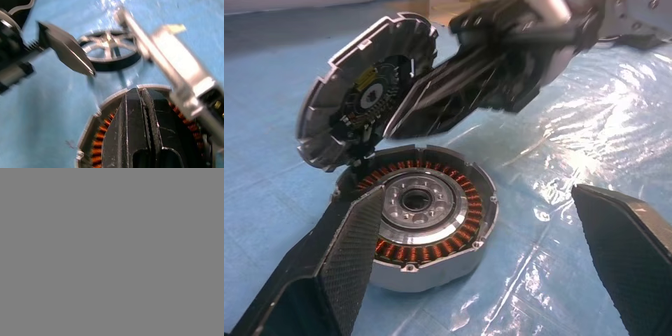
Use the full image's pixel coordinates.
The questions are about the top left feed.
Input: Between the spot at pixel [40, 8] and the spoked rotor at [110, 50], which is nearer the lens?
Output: the spoked rotor at [110, 50]
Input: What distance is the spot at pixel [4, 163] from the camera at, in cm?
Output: ~19.5 cm
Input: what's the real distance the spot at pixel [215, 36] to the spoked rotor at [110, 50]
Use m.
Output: ~0.124 m
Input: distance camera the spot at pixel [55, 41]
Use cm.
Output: ~16.3 cm
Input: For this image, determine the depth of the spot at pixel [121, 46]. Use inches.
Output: ~9.3 in
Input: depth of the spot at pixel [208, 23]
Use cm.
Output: ~22.8 cm
